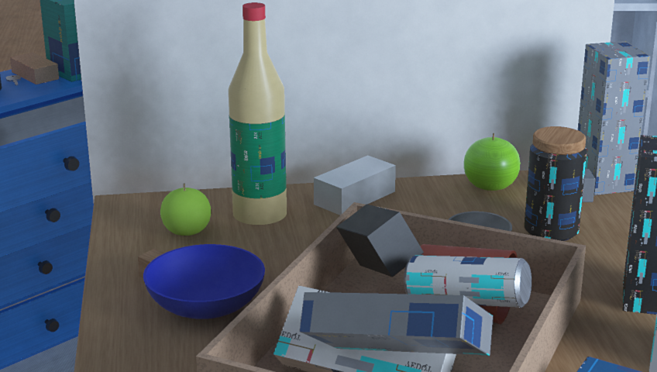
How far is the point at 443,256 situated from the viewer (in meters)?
1.273

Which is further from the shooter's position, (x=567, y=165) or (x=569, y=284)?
(x=567, y=165)

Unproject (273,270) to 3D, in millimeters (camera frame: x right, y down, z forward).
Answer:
(-71, 108, 1454)

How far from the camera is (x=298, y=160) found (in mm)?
1782

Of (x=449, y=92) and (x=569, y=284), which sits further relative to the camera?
(x=449, y=92)

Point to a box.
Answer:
[613, 112]

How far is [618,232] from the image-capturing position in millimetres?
1552

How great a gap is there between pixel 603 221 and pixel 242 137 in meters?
0.515

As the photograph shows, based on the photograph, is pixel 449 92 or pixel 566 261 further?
pixel 449 92

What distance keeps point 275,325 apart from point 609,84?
2.060ft

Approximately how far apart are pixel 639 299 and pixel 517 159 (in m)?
0.362

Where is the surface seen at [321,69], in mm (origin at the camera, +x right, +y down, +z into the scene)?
(-10, -177, 1727)

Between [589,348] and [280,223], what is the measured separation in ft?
1.594

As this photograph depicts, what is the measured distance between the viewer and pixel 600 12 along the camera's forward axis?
175.2 cm

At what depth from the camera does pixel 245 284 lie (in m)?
1.391

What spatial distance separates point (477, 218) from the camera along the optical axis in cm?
155.3

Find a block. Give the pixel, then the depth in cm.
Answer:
(354, 184), 160.1 cm

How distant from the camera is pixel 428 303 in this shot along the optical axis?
3.522 feet

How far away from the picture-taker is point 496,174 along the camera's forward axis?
64.38 inches
